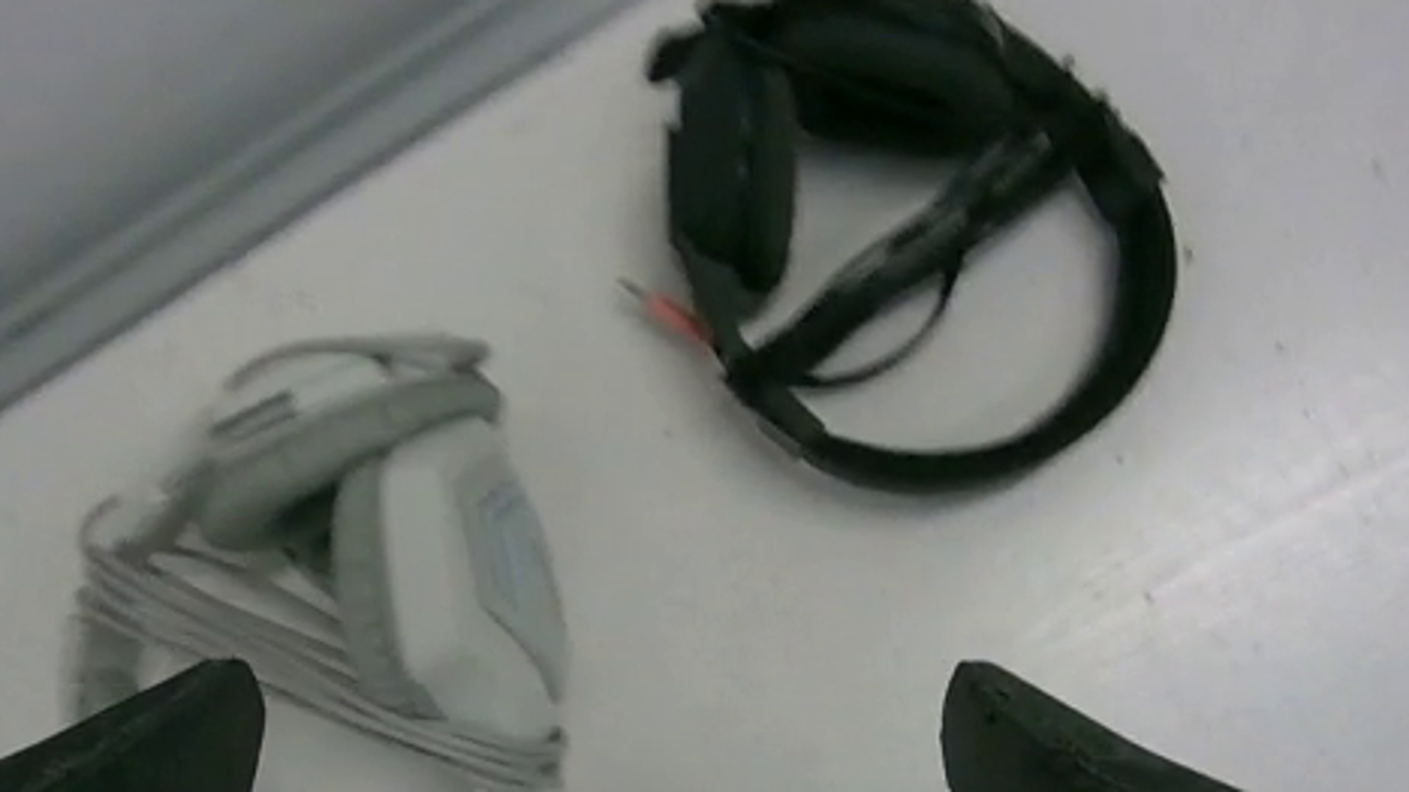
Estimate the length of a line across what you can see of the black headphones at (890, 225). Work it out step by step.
Real size ~ 16.1 cm
Opposite edges: (690, 283), (1145, 153)
Size in the image = sqrt((1145 - 690)**2 + (283 - 153)**2) = 473 px
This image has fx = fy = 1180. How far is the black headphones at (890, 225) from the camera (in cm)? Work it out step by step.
Depth = focal length * real size / size in the image = 1180 * 16.1 / 473 = 40.2 cm
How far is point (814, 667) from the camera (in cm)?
43.0
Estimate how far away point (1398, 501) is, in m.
0.395
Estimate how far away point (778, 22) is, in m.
0.391
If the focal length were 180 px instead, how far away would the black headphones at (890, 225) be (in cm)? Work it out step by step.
Depth = focal length * real size / size in the image = 180 * 16.1 / 473 = 6.1 cm
